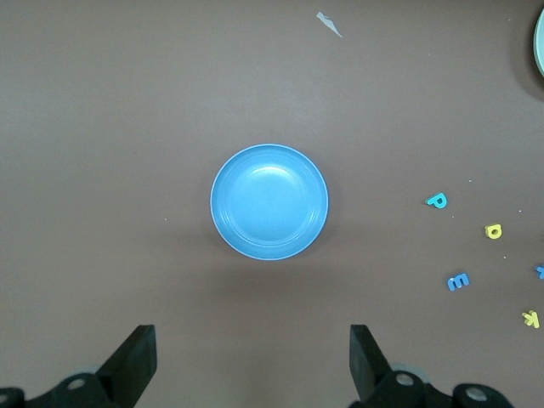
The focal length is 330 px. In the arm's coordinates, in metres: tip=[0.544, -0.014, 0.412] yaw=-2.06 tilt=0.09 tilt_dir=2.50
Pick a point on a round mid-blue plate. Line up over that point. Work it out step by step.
Round mid-blue plate: pixel (269, 200)
Going straight down, the gripper lands at: (271, 202)
Gap right in the image ≈ -0.005 m
Gap up in the image ≈ 0.004 m
Image right, in the arm's axes = (cos(yaw), sin(yaw)) = (cos(-2.06), sin(-2.06)) = (-0.470, -0.883)
Image up, in the arm's axes = (-sin(yaw), cos(yaw)) = (0.883, -0.470)
Move = gap right * image right + gap up * image up = -0.005 * (-0.470, -0.883) + 0.004 * (0.883, -0.470) = (0.006, 0.003) m
Goal = tip + move = (0.544, -0.014) + (0.006, 0.003) = (0.550, -0.011) m
Distance to move = sqrt(0.006^2 + 0.003^2) = 0.007 m
Lined up to begin with (within 0.02 m)? 0.007 < 0.02, so yes
